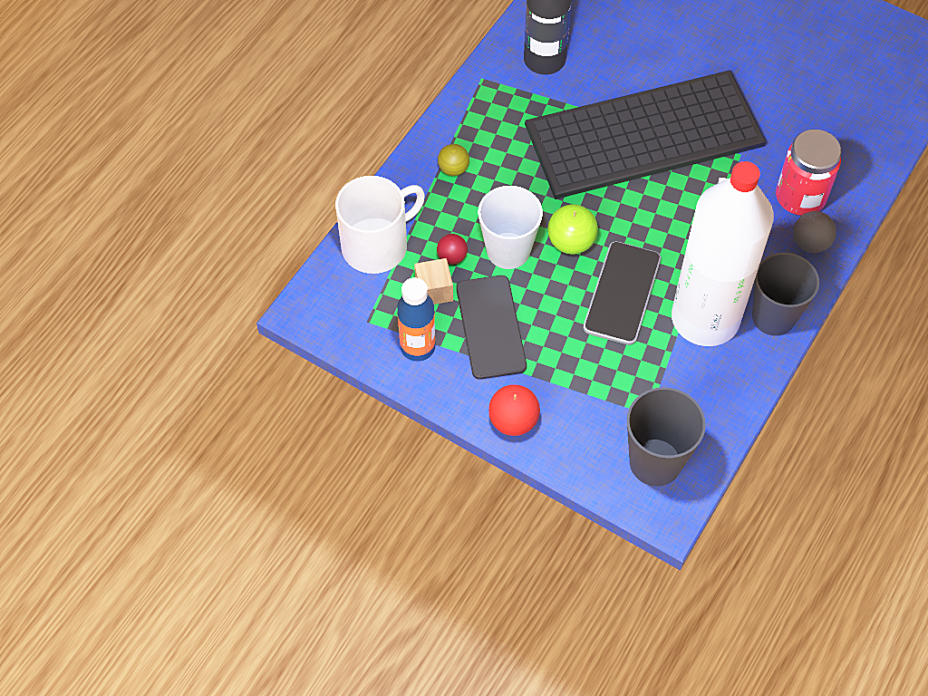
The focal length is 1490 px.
How far is it from the jar at (808, 171) over to the bottle at (722, 257) in m? Answer in JSON. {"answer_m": 0.27}
Depth estimate for the jar at (808, 171), please. Measure in m. Answer in JSON. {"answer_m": 1.89}
Does the camera see the ball at (452, 248) at a greater distance than point (488, 467)? Answer in JSON. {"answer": false}
I need the actual distance from point (421, 237) to the cup at (785, 288), not the on-screen one. Measure in m. Answer in JSON. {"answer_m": 0.47}
For my depth test, please say which of point (421, 237) and the bottle at (722, 257) is the farther object. Answer in JSON. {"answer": "point (421, 237)"}
So which is further, the cup at (785, 288) or point (762, 528)? Answer in JSON. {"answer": "point (762, 528)"}
Checking: how far is point (278, 572) from my camera right now in m? Answer in JSON. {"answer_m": 2.56}
What's the camera's distance to point (549, 186) in m? Answer in JSON. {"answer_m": 1.99}
